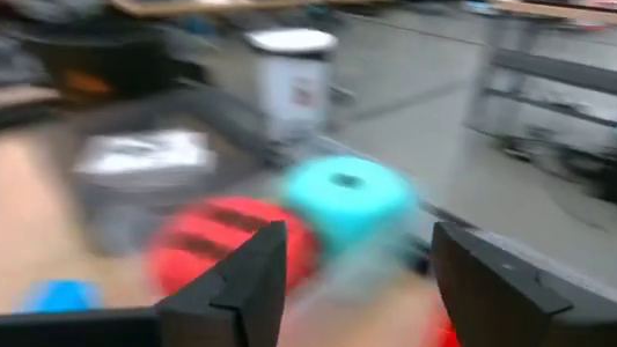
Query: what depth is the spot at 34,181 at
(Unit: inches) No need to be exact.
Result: About 17 in from the camera.
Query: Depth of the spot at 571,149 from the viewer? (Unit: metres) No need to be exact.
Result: Depth: 2.14 m.
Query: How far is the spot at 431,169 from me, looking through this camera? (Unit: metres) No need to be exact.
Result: 2.07 m.
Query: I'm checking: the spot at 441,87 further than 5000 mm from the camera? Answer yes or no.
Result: no
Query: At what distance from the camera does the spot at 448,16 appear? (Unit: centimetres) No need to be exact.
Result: Looks like 449 cm.
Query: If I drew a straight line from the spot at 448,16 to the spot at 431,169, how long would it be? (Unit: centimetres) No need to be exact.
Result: Close to 324 cm.
